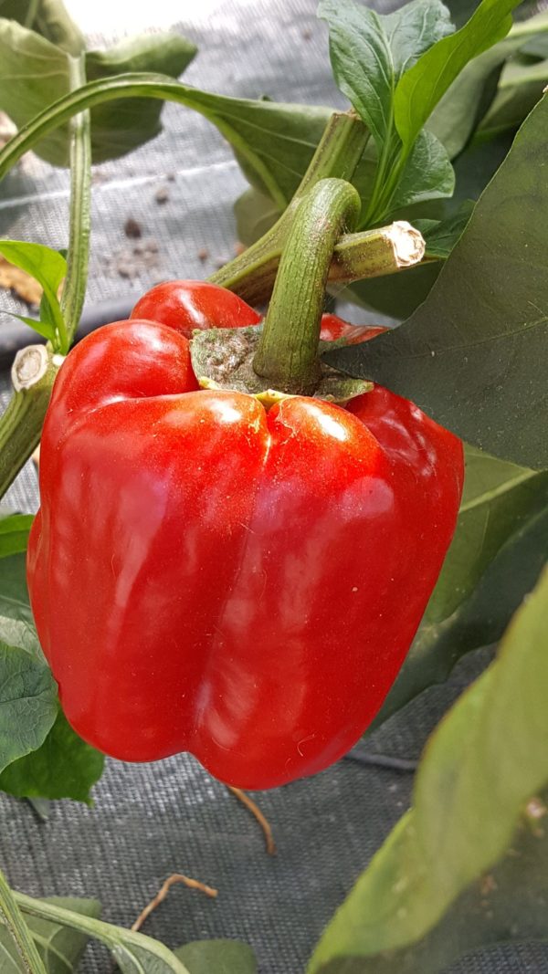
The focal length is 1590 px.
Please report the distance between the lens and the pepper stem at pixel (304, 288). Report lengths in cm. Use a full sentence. Looking through the camera, the pepper stem at pixel (304, 288) is about 32.4 centimetres away.
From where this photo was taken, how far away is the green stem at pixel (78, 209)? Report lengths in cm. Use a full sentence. The distance from the camera to the green stem at pixel (78, 209) is 38.8 centimetres.
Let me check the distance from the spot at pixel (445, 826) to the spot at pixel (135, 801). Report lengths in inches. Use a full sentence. The direct distance between the spot at pixel (445, 826) and the spot at pixel (135, 801) works out to 8.3 inches.
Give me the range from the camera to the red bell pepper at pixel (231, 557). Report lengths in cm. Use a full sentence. Seen from the camera, the red bell pepper at pixel (231, 557) lies at a depth of 31.0 centimetres.
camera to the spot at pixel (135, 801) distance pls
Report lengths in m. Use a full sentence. In camera coordinates, the spot at pixel (135, 801) has a depth of 0.424 metres.
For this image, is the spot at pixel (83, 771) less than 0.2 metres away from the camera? No.
